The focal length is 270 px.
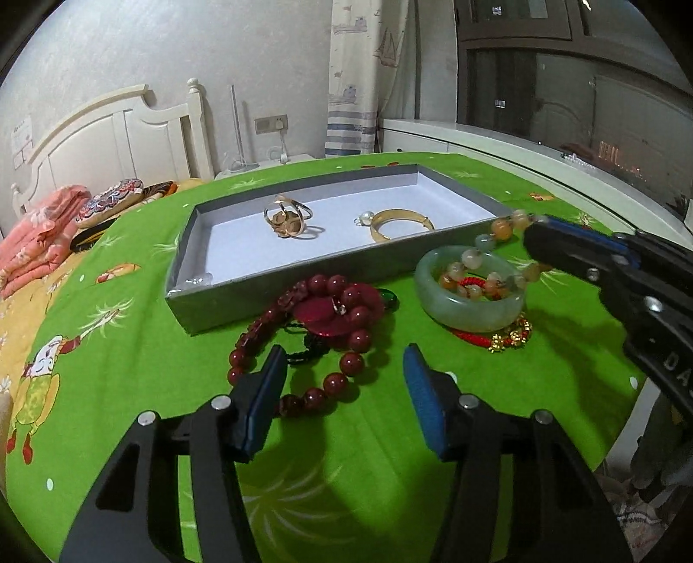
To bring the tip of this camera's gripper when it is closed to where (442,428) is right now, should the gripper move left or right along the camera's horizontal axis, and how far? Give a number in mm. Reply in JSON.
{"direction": "right", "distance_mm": 29}

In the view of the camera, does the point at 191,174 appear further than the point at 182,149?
Yes

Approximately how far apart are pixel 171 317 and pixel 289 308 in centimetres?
9.8

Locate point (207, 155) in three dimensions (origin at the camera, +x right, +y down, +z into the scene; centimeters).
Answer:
(-71.5, -67.4, 113.7)

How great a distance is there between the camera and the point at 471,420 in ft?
0.21

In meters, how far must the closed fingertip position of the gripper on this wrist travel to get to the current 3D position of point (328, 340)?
0.01

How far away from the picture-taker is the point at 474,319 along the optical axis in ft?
0.43

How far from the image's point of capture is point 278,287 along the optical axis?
0.16 m

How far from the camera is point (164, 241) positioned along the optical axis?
26.4 centimetres

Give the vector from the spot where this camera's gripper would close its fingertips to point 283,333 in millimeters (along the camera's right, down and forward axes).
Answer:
(-36, -6, 23)

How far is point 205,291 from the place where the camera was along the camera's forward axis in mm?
139

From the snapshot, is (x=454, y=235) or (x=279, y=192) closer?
(x=454, y=235)

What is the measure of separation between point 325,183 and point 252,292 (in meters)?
0.20

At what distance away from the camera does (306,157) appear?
1258 millimetres

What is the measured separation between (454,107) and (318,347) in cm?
127.1

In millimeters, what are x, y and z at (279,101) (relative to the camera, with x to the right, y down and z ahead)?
(-344, -956, 1128)

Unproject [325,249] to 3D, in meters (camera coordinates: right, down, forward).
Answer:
(-0.017, -0.030, 0.220)

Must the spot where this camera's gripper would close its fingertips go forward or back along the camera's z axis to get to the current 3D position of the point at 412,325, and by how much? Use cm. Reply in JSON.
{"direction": "forward", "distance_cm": 2.5}

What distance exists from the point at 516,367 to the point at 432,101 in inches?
46.39

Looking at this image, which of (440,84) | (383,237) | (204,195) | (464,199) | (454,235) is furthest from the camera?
(440,84)

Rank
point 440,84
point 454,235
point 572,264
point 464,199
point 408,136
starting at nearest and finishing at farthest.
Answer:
point 572,264
point 454,235
point 464,199
point 408,136
point 440,84

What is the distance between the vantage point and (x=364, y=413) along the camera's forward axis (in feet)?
0.37

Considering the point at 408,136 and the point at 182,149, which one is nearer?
the point at 408,136

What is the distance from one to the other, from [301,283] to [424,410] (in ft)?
0.31

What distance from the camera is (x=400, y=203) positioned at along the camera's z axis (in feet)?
0.96

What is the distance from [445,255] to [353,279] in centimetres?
6.7

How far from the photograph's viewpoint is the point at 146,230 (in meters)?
0.30
